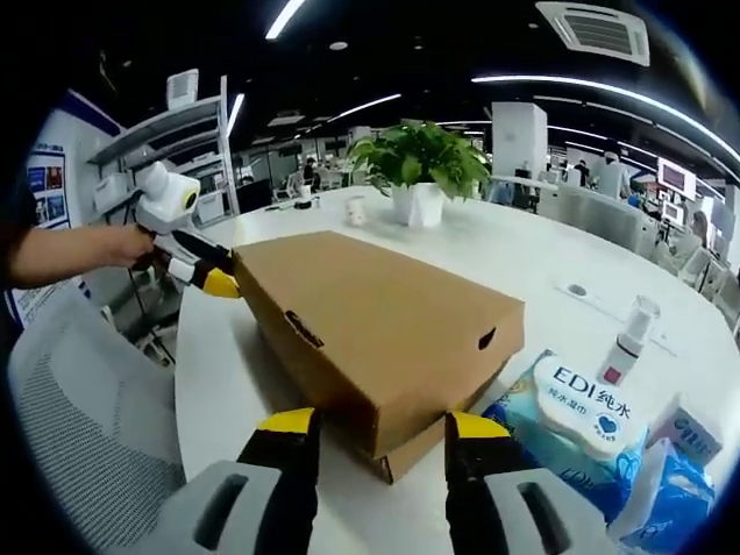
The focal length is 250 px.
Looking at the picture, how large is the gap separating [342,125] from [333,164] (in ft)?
4.66

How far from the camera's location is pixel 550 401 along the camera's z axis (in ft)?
0.36

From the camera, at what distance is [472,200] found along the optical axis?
105.3 centimetres

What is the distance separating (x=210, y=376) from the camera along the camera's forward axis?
0.784 ft

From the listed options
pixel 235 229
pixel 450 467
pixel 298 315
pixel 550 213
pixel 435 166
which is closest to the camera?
pixel 450 467

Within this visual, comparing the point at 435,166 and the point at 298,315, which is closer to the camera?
the point at 298,315

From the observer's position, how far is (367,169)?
26.56 inches

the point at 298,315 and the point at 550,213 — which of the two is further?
the point at 550,213

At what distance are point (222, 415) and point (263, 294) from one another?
0.15 m

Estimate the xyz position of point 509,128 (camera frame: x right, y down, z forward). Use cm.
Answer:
(286.8, -327.3, 392.4)

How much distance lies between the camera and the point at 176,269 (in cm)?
21.1

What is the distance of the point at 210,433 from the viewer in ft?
0.55

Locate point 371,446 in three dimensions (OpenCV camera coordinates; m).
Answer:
(0.000, 0.068, 0.083)

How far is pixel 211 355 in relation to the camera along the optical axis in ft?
0.90

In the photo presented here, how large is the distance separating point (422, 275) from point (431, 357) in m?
0.10

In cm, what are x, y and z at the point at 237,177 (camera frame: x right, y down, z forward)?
(-344.3, -266.7, 537.9)

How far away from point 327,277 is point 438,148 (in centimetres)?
52.6

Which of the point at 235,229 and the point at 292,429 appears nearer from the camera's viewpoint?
the point at 292,429

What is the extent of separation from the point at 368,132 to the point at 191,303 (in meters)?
6.69

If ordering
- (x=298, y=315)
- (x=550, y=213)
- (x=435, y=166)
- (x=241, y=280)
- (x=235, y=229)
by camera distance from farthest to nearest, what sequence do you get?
(x=550, y=213), (x=235, y=229), (x=435, y=166), (x=241, y=280), (x=298, y=315)

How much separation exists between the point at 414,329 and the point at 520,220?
2.732 ft

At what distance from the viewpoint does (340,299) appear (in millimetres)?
151

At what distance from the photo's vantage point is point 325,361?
3.99 inches
